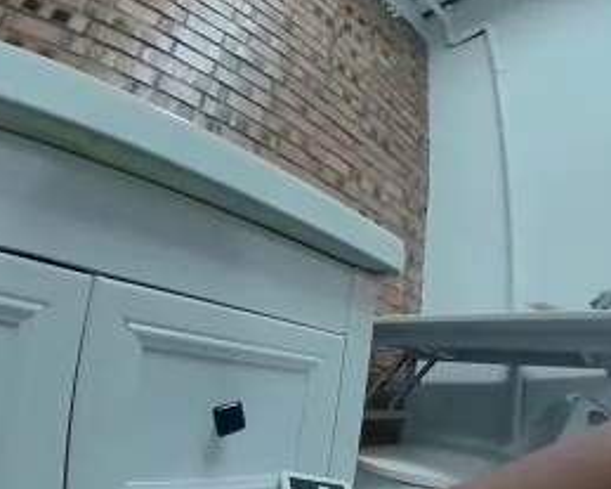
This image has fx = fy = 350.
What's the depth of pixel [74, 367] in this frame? 24.1 centimeters
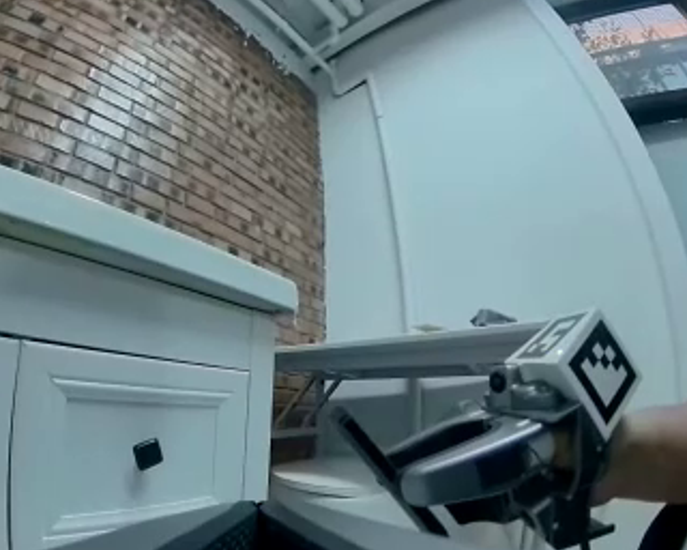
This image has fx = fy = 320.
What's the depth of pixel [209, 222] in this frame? 98.4 centimeters
